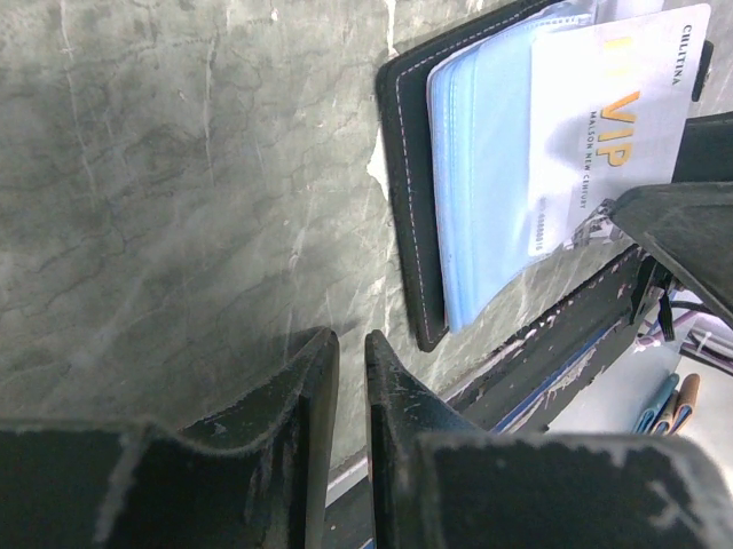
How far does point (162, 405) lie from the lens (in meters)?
0.119

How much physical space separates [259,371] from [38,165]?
7.5 centimetres

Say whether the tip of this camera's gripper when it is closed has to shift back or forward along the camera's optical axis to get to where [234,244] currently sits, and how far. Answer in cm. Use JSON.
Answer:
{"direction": "back", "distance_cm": 3.5}

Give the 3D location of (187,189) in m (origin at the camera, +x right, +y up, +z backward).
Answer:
(-0.037, 0.017, -0.101)

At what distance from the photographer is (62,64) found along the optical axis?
78mm

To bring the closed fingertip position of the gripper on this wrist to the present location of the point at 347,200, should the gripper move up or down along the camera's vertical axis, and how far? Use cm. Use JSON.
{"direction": "up", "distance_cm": 3.8}

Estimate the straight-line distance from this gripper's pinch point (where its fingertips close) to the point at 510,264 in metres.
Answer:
0.077

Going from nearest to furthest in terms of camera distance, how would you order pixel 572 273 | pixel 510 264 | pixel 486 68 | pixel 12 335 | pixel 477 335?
1. pixel 12 335
2. pixel 486 68
3. pixel 510 264
4. pixel 477 335
5. pixel 572 273

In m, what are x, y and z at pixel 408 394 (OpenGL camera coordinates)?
(0.008, -0.022, -0.092)

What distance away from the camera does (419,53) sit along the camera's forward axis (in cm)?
12.7

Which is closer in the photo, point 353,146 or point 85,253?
point 85,253

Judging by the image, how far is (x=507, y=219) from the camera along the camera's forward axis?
17.6cm

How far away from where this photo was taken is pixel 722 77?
0.328 metres

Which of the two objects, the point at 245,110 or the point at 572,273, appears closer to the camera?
the point at 245,110

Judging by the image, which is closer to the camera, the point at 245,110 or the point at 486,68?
the point at 245,110

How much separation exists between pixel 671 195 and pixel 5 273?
0.545 ft

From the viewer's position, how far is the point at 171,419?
12.3 centimetres

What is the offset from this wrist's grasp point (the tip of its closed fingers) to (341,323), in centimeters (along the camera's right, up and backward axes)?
(-0.2, 0.3, -0.4)

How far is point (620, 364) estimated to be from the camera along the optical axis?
1.507ft

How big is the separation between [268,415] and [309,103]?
0.070 meters

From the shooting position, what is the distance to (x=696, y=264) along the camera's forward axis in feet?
0.506

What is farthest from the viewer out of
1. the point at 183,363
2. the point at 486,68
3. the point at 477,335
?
the point at 477,335

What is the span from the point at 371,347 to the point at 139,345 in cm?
5.4

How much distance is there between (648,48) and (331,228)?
11.1cm

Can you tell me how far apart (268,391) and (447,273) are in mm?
89

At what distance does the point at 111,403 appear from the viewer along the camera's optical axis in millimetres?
109

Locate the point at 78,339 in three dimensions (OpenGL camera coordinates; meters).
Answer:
(-0.057, -0.013, -0.098)
